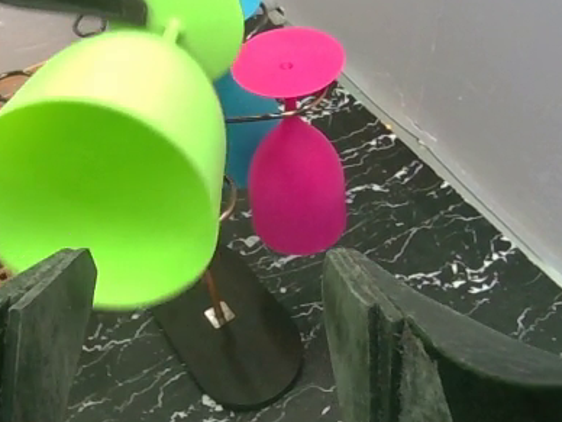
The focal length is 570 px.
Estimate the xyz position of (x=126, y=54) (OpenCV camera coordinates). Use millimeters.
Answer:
(-52, -53, 187)

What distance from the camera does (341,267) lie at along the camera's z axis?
0.431ft

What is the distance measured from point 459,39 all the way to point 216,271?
0.384 meters

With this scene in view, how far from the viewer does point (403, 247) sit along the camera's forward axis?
2.250ft

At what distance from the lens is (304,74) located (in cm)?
37.0

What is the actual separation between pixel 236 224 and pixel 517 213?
0.335 m

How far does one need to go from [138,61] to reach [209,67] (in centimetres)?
12.8

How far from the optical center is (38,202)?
17.4cm

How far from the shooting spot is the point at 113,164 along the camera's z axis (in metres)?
0.164

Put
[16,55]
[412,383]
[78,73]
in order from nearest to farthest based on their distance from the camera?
[412,383], [78,73], [16,55]

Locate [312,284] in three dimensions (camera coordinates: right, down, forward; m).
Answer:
(0.034, 0.084, 0.661)

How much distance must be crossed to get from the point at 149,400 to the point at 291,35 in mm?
401

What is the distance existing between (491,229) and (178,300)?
375 mm

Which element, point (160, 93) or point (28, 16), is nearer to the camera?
point (160, 93)

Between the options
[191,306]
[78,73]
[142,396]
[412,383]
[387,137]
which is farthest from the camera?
[387,137]

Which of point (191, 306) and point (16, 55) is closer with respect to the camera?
point (191, 306)

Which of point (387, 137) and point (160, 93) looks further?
point (387, 137)

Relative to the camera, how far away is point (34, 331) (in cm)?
10.2

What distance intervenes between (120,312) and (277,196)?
33.2 centimetres

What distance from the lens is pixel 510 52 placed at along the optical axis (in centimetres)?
60.4

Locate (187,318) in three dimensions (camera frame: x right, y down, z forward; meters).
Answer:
(-0.104, 0.118, 0.626)

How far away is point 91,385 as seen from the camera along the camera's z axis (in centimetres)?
60.3

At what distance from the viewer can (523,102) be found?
2.026 feet
